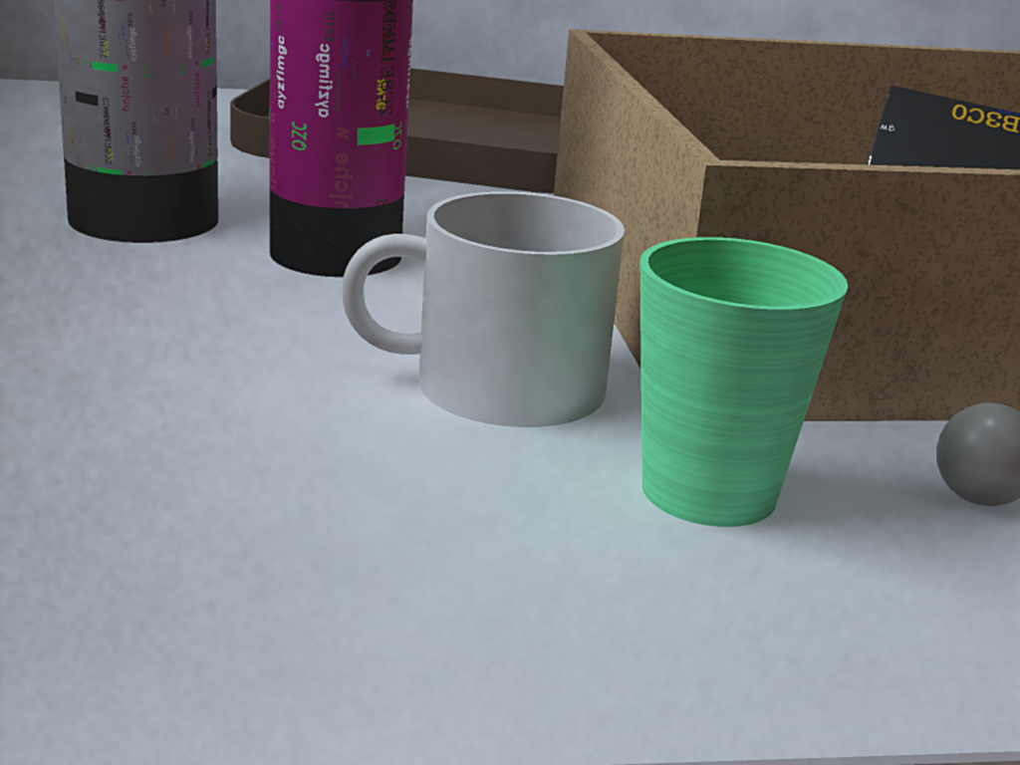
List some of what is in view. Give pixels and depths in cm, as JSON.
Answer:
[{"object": "mug", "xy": [505, 306], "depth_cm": 58.5}, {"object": "cup", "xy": [728, 372], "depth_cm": 50.5}]

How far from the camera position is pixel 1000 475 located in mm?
550

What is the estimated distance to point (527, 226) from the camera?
25.94 inches

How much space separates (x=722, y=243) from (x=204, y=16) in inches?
14.13

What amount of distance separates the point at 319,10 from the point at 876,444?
351 millimetres

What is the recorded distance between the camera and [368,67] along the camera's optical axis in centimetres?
71.8

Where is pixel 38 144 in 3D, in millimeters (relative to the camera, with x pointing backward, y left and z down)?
(-954, 328, -165)

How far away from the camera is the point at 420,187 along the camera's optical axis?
0.929 metres

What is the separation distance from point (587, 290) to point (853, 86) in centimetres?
37.4

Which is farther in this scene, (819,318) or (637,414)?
(637,414)

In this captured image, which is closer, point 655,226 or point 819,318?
point 819,318

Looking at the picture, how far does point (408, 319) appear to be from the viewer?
714 mm

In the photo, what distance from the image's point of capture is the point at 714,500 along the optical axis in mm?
535

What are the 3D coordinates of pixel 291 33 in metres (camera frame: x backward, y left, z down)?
(-0.713, 0.114, -0.181)

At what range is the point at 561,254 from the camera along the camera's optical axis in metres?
0.577

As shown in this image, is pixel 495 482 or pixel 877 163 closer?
pixel 495 482

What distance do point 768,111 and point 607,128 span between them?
6.92 inches

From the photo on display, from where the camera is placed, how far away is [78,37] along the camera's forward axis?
29.34 inches
